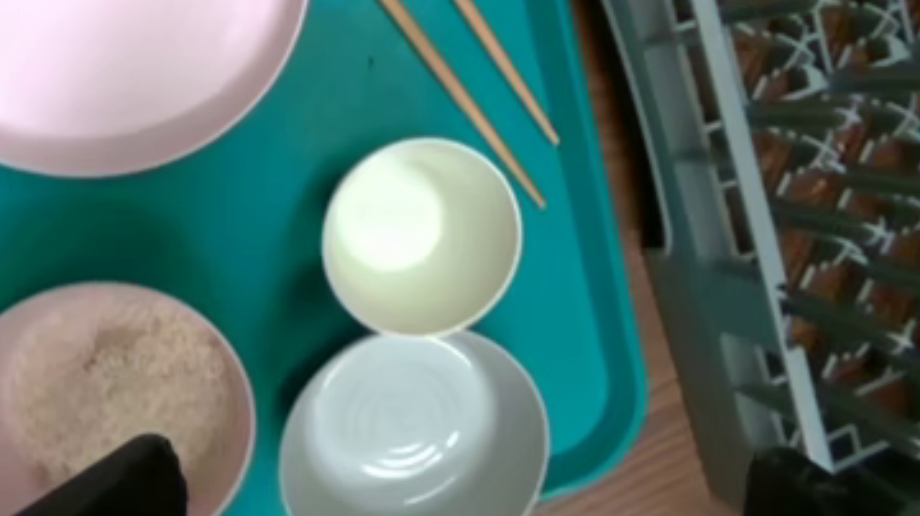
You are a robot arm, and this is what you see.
### Width of the small white cup seen at 422,226 please.
7.5 centimeters

### how far away is the rice seen at 121,376 from the camera in this shot
36.0 centimeters

### Along the viewing direction, how far away is the small white cup seen at 422,226?
32.0 centimeters

